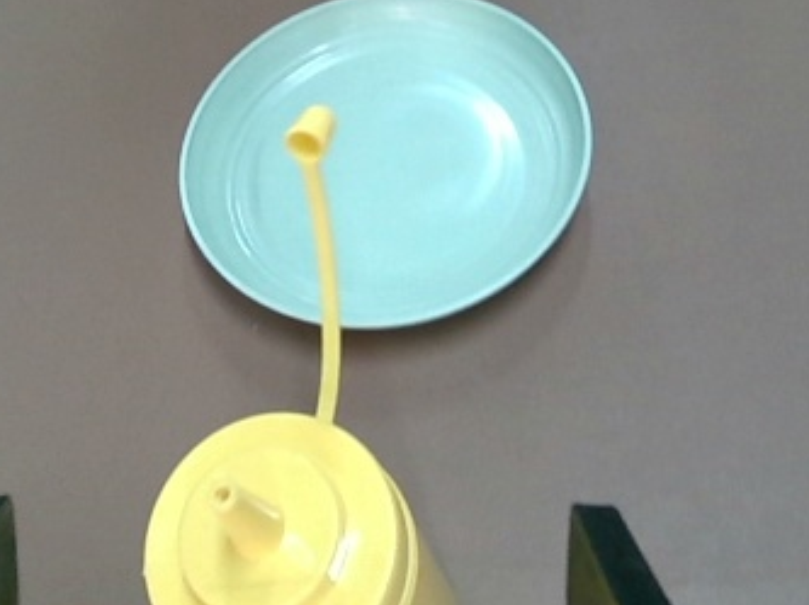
Judged by distance to the camera, the yellow squeeze bottle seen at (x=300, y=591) versus the blue plate seen at (x=457, y=166) is closer.
Left/right direction to push the yellow squeeze bottle to the blue plate seen at (x=457, y=166): right.
Sliding the yellow squeeze bottle over to the blue plate seen at (x=457, y=166) would move it in the image in this vertical direction: up.
